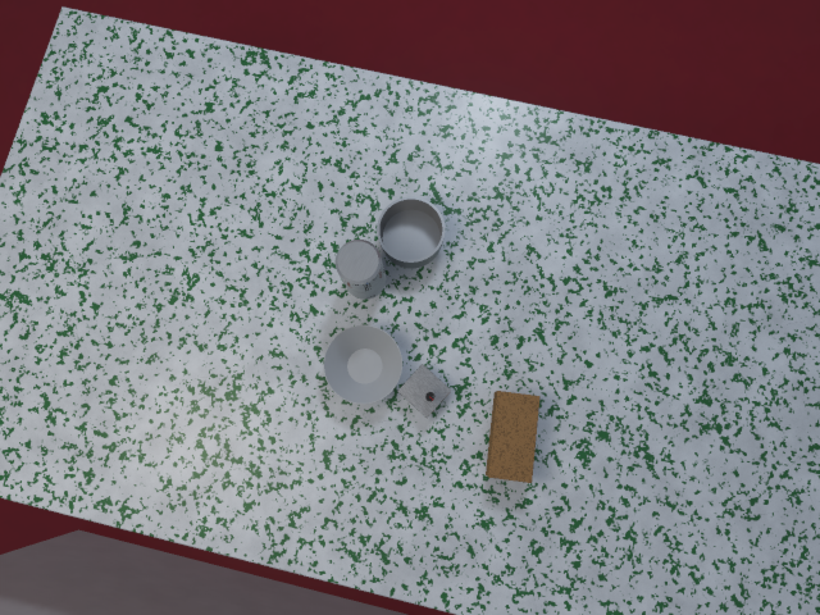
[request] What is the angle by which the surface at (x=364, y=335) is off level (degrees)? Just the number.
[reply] 49
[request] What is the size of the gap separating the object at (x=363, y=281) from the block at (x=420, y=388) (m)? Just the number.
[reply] 0.131
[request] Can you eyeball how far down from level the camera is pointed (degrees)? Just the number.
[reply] 80
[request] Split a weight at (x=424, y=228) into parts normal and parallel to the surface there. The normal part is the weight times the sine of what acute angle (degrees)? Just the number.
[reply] 90
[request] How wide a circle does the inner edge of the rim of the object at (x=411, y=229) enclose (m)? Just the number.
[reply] 0.097
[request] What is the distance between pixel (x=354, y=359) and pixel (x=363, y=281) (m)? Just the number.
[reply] 0.155
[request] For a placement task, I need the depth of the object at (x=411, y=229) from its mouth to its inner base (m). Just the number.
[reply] 0.044
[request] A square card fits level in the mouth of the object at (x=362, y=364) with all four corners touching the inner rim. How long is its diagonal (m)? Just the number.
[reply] 0.116
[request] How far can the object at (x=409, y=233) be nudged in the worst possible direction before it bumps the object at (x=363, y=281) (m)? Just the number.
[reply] 0.015
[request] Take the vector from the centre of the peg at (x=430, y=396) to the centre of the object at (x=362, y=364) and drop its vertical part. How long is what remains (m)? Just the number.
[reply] 0.112
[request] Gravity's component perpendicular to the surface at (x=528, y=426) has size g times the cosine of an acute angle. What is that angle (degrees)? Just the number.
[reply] 0
